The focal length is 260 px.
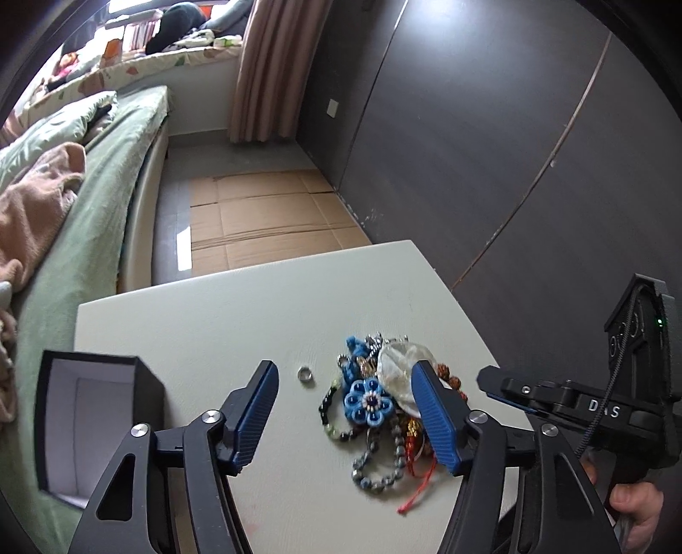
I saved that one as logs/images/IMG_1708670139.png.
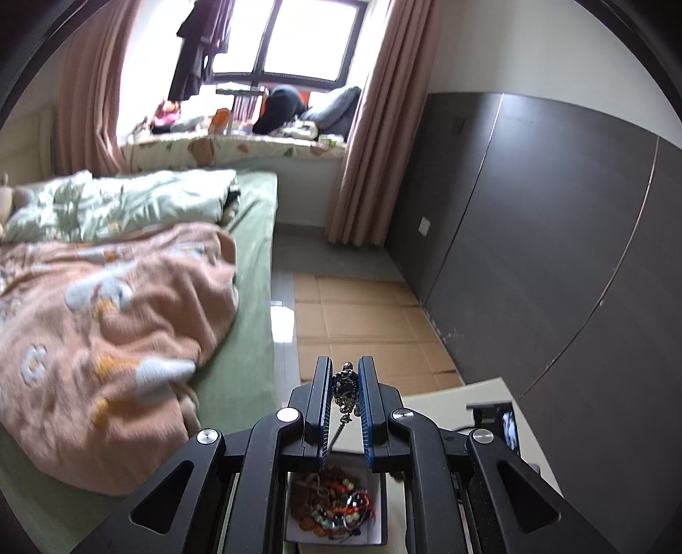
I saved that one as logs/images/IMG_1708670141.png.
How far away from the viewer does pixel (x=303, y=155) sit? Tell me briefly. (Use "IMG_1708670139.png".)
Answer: That's 138.4 centimetres.
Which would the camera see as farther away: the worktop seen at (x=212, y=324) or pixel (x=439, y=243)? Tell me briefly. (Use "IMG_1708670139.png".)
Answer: My answer is pixel (x=439, y=243).
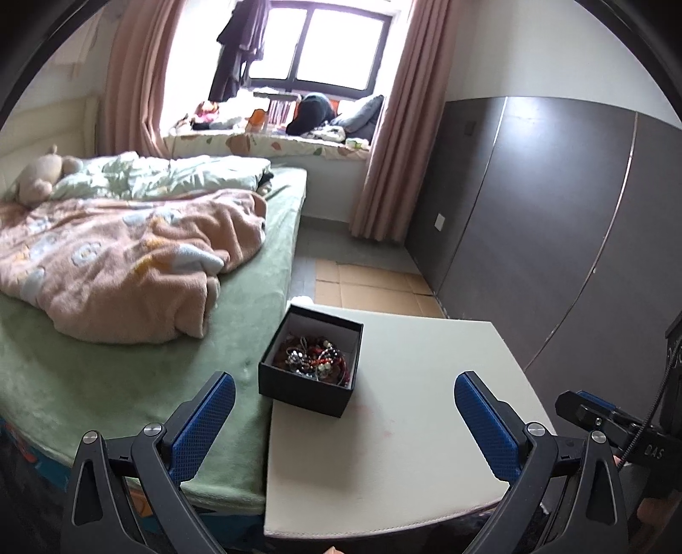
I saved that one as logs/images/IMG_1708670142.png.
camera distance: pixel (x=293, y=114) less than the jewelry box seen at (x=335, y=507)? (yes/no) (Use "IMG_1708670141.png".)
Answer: no
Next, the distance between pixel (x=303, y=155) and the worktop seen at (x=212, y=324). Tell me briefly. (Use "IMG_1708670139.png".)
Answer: ~145.2 centimetres
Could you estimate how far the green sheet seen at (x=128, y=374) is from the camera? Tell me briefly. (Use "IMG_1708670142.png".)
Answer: Roughly 24.7 centimetres from the viewpoint.
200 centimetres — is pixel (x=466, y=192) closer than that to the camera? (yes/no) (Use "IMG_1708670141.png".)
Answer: yes
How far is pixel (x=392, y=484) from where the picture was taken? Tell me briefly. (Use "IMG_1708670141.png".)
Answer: I'd estimate 27.7 centimetres.
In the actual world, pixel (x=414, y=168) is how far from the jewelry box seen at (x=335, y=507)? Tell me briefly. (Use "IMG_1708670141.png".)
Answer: About 170.6 centimetres apart.
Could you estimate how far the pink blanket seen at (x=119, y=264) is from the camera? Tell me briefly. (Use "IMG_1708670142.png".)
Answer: 29.1 centimetres.
